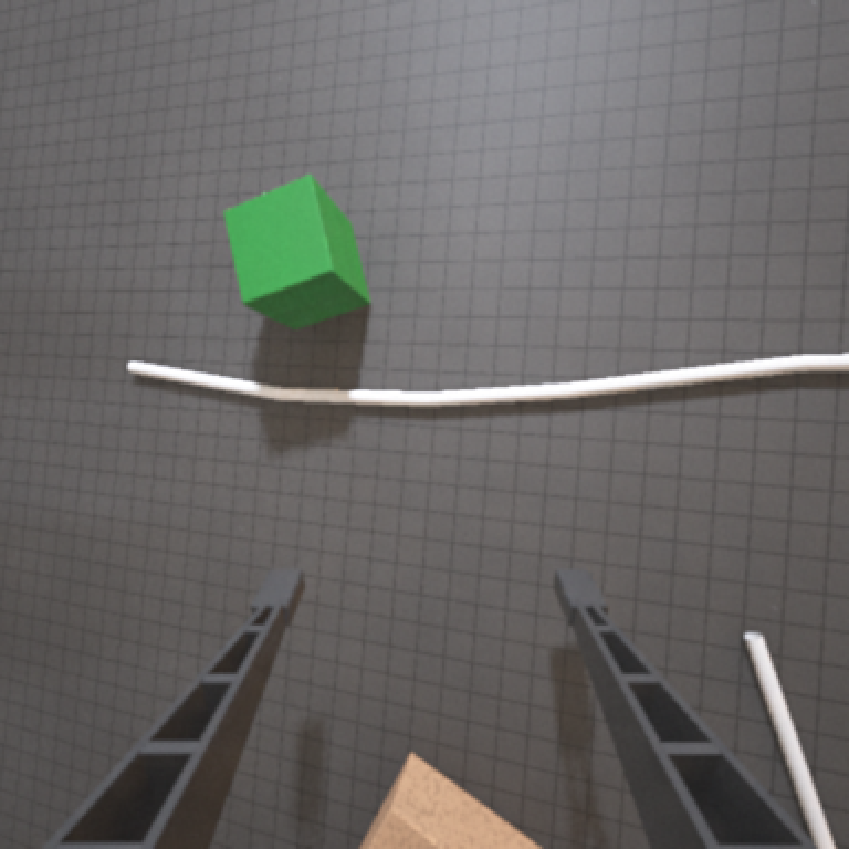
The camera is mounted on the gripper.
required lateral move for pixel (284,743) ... left
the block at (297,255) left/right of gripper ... left
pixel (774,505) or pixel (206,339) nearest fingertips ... pixel (774,505)
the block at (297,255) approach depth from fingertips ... 0.038 metres
